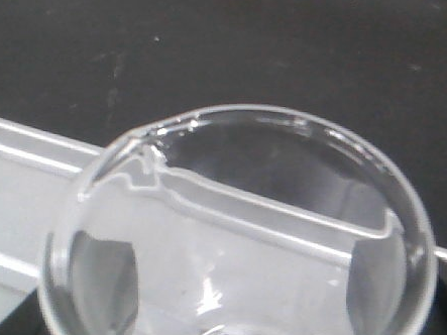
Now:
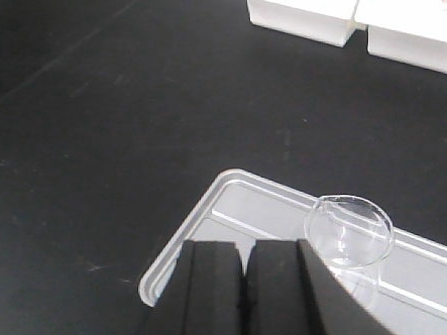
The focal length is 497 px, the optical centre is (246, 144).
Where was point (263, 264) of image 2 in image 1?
on the gripper
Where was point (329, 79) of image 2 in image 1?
out of view
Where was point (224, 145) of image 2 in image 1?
out of view
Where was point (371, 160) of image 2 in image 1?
[286, 101]
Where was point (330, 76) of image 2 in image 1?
out of view
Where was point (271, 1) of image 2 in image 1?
out of view
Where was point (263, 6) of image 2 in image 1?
out of view
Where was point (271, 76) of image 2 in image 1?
out of view
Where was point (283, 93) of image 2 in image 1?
[117, 1]
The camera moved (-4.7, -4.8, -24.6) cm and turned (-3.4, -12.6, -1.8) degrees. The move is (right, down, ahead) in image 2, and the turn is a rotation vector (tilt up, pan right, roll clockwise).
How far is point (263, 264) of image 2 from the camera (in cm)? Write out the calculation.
Same point in image 1: it moves with the camera, so can't triangulate
Estimated depth ≈ 10.0 cm
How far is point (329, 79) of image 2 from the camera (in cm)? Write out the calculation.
Same point in image 1: out of view, so can't triangulate
Estimated depth ≈ 55.8 cm
